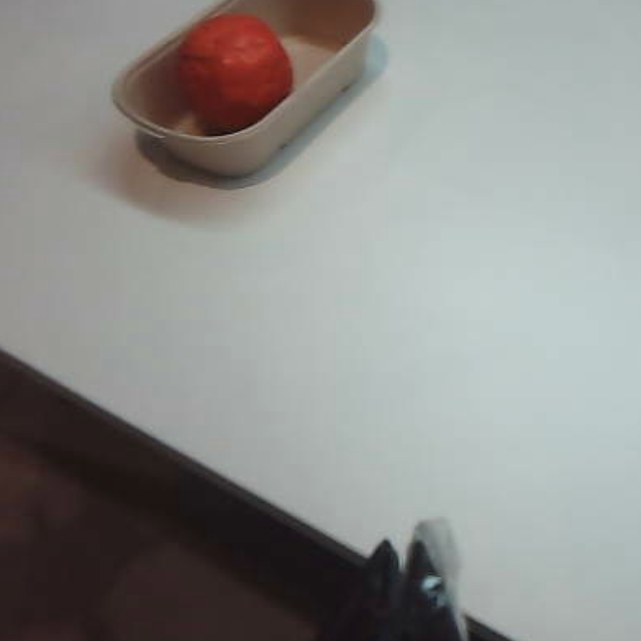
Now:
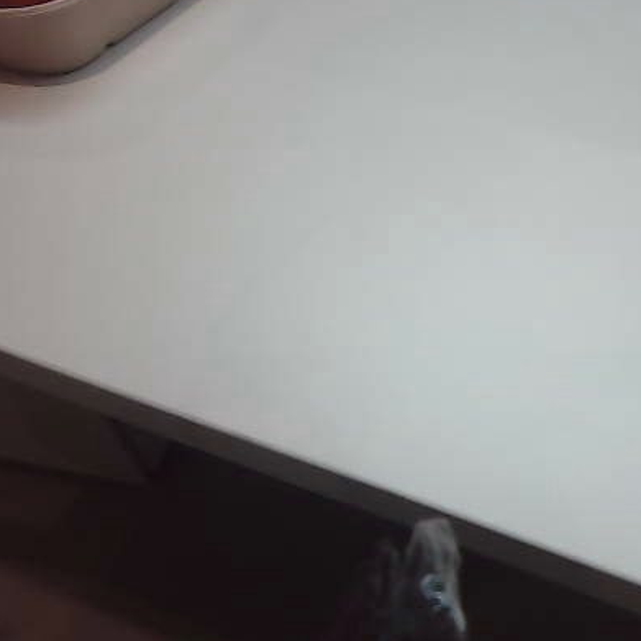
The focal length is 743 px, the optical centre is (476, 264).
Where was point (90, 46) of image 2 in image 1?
[269, 155]
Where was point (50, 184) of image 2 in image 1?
[236, 296]
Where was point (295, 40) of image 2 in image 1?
[442, 149]
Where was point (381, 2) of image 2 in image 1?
[521, 109]
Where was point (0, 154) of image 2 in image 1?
[195, 261]
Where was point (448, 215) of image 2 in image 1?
[571, 361]
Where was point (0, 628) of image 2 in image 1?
[129, 564]
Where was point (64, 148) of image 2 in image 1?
[247, 258]
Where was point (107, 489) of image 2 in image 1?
hidden
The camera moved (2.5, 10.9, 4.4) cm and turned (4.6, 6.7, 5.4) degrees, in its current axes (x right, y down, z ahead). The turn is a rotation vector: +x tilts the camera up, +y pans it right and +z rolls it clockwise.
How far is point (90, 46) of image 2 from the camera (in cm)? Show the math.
Match in image 1: (269, 155)
Lens distortion: small
Without the rotation = (269, 155) rotated by (-4.6, -6.7, -5.4) degrees = (167, 237)
Shift in y = 237 - 46 = 191 px
Pixels from centre = 237 - 264 = -27 px
Depth = (focal length × move down - pixels from centre × move ahead) / shift = (743 × 10.9 - (-27) × 4.4) / 191 = (8098.7 - (-118.8)) / 191 = 8217.5 / 191 = 43.0 cm
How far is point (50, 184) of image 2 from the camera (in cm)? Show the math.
Match in image 1: (236, 296)
Lens distortion: small
Without the rotation = (236, 296) rotated by (-4.6, -6.7, -5.4) degrees = (141, 387)
Shift in y = 387 - 184 = 203 px
Pixels from centre = 387 - 264 = 123 px
Depth = (focal length × move down - pixels from centre × move ahead) / shift = (743 × 10.9 - 123 × 4.4) / 203 = (8098.7 - 541.2) / 203 = 7557.5 / 203 = 37.2 cm
